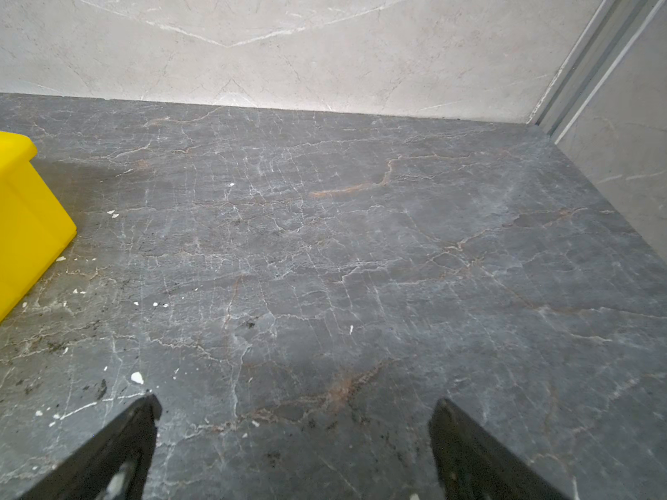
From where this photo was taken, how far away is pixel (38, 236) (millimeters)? 168mm.
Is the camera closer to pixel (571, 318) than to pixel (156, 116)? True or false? True.
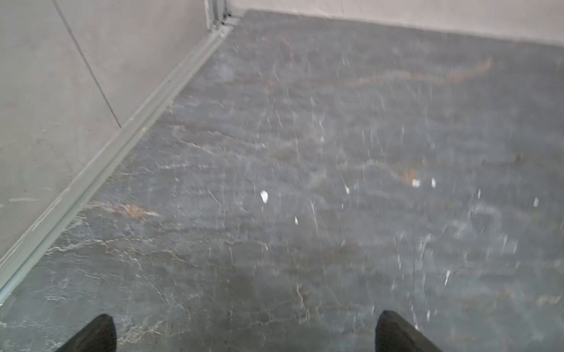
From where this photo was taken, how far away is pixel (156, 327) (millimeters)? 168mm.
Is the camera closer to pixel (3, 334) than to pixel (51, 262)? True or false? True.
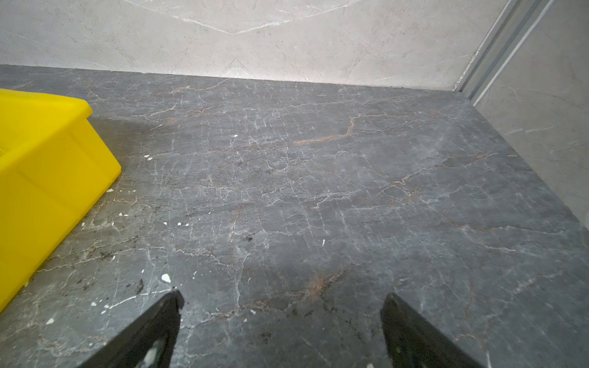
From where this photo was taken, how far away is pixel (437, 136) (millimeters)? 286mm.
